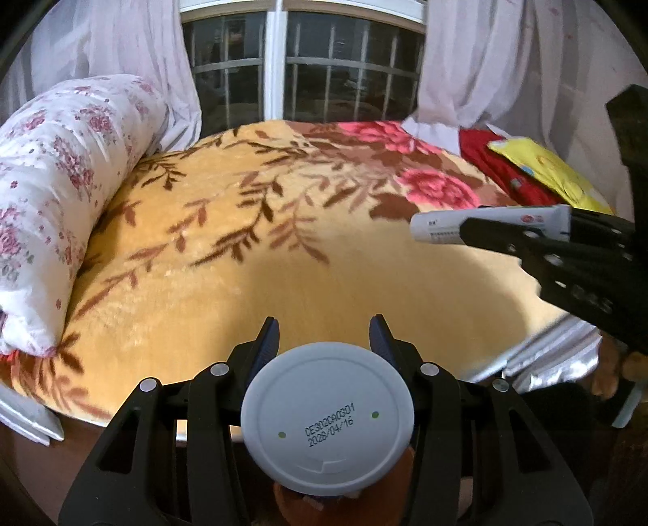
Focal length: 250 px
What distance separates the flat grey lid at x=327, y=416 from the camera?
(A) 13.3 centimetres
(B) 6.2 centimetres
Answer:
B
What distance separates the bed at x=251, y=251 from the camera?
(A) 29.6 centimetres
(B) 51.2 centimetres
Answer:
A
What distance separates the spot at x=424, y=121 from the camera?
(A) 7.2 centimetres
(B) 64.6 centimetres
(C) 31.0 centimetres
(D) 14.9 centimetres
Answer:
B
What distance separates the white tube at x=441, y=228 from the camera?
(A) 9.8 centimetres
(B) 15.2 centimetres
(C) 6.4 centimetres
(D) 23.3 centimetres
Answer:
B
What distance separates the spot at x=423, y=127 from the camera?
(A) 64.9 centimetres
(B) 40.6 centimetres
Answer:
A
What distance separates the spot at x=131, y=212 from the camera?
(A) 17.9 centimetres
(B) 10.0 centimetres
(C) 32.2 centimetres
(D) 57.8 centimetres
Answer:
C
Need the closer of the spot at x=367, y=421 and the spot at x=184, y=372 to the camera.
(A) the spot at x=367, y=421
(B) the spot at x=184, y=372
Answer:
A
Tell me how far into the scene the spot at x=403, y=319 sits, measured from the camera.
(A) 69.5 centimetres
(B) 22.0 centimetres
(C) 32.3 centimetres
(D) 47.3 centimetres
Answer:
B
